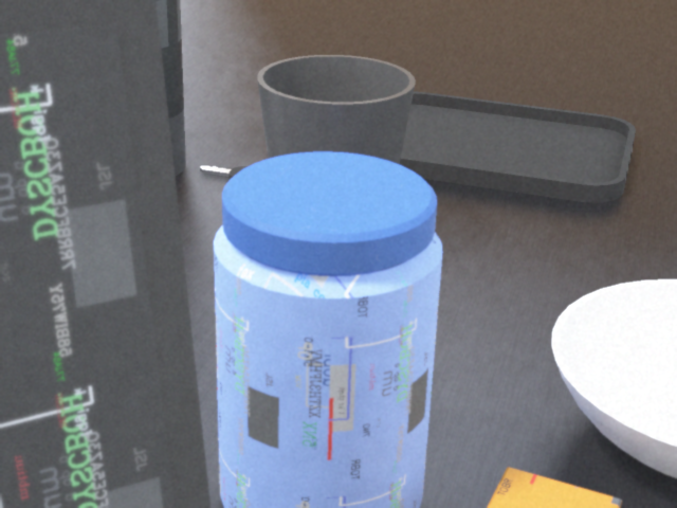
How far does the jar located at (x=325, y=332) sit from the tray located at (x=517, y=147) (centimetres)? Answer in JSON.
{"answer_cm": 44.4}
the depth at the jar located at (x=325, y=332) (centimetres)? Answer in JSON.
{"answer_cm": 35.1}
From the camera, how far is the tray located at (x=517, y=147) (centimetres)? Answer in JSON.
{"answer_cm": 76.4}
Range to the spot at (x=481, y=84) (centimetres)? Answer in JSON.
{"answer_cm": 89.8}
